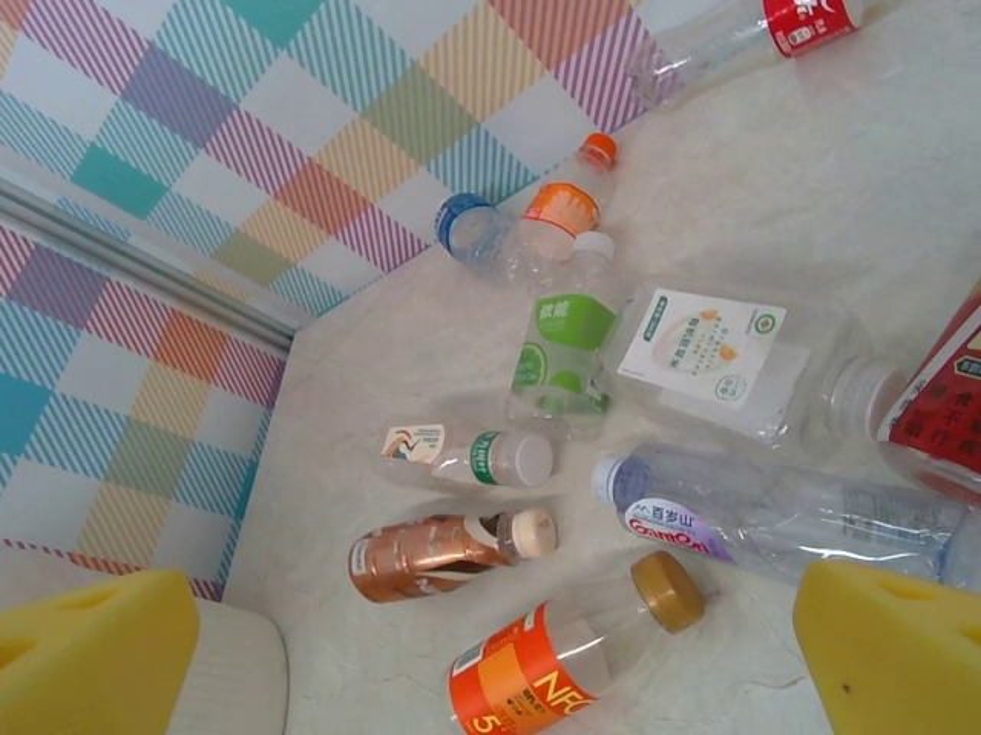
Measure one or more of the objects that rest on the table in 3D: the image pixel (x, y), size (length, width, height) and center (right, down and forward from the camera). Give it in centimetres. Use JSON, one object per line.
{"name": "brown plastic bottle", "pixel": [429, 555], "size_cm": [15.4, 5.0, 6.4], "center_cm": [-2.5, 13.7, 43.5]}

